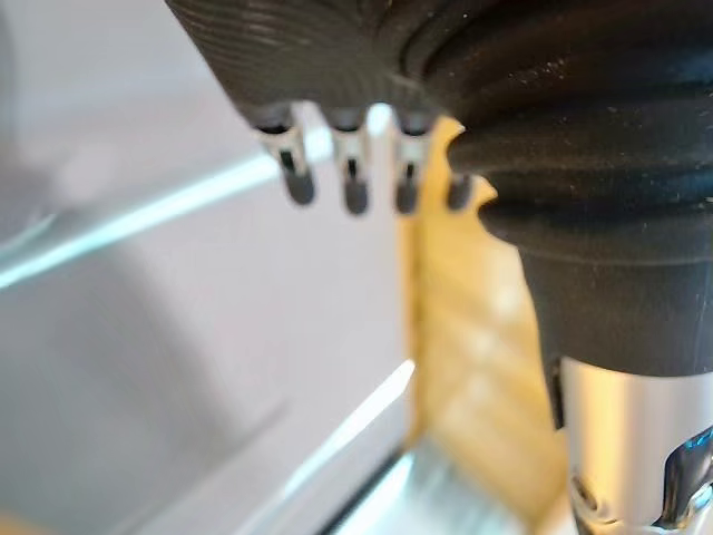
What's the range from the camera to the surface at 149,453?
87.2 cm
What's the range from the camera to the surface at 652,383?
9.9 cm
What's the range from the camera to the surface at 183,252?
69.6 cm
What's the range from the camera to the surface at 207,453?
101.7 cm
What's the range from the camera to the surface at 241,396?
100.6 cm
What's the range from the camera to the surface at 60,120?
48.7 cm
